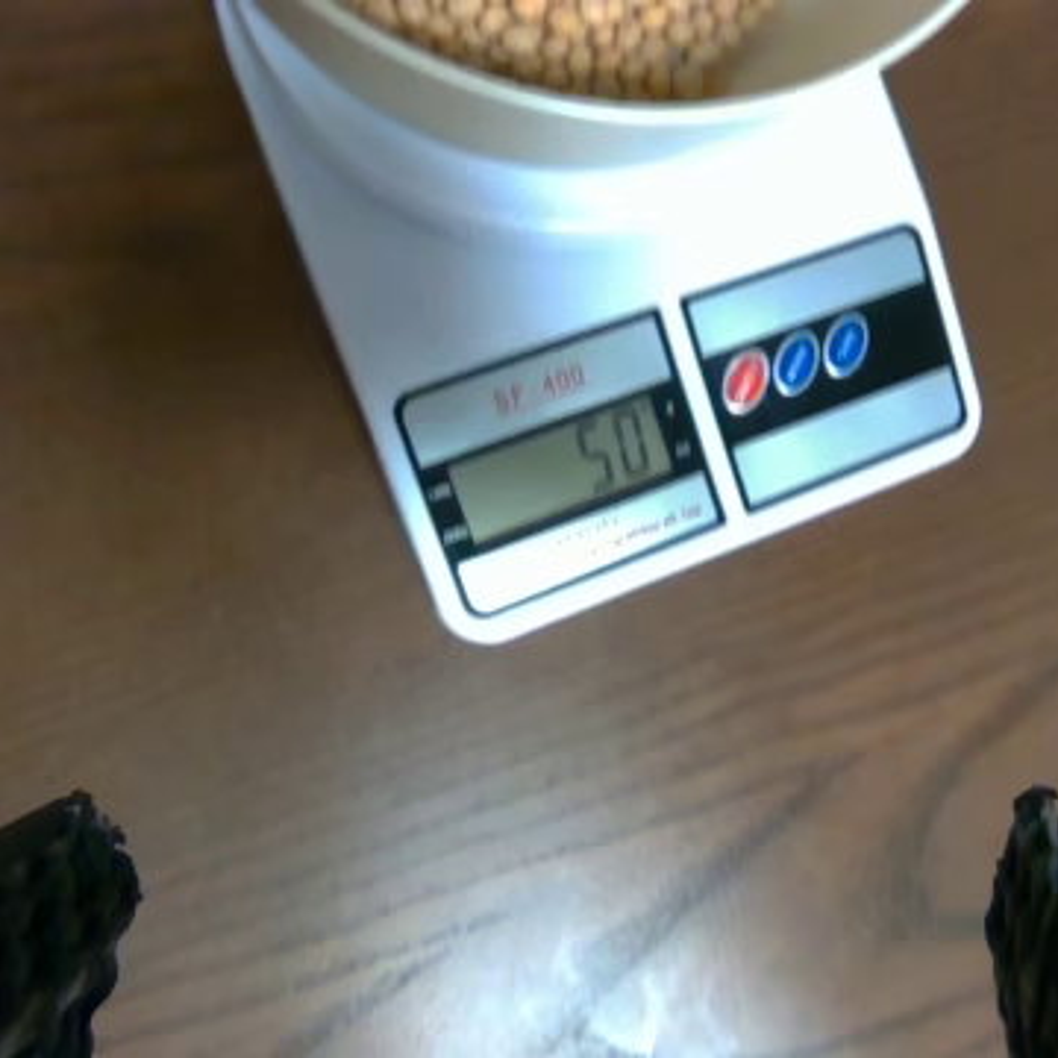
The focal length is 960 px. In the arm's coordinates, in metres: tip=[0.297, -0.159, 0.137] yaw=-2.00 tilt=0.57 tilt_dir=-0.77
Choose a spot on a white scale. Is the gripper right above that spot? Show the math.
White scale: at (650, 339)
Spot straight below the gripper: (444, 711)
Gap right in the image ≈ 0.045 m
Gap up in the image ≈ 0.090 m
Image right, in the arm's axes = (cos(yaw), sin(yaw)) = (cos(-2.00), sin(-2.00)) = (-0.416, -0.909)
Image up, in the arm's axes = (-sin(yaw), cos(yaw)) = (0.909, -0.416)
Move = gap right * image right + gap up * image up = 0.045 * (-0.416, -0.909) + 0.090 * (0.909, -0.416) = (0.063, -0.078) m
New position = tip + move = (0.297, -0.159) + (0.063, -0.078) = (0.360, -0.237) m
Length of the move = sqrt(0.063^2 + (-0.078)^2) = 0.100 m
Lined up (within 0.02 m)? 0.100 >= 0.02, so no
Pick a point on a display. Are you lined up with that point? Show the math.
Display: at (592, 456)
Spot straight below the gripper: (444, 711)
Gap right in the image ≈ 0.032 m
Gap up in the image ≈ 0.061 m
Image right, in the arm's axes = (cos(yaw), sin(yaw)) = (cos(-2.00), sin(-2.00)) = (-0.416, -0.909)
Image up, in the arm's axes = (-sin(yaw), cos(yaw)) = (0.909, -0.416)
Move = gap right * image right + gap up * image up = 0.032 * (-0.416, -0.909) + 0.061 * (0.909, -0.416) = (0.042, -0.054) m
New position = tip + move = (0.297, -0.159) + (0.042, -0.054) = (0.339, -0.213) m
Length of the move = sqrt(0.042^2 + (-0.054)^2) = 0.068 m
Lined up (within 0.02 m)? 0.068 >= 0.02, so no
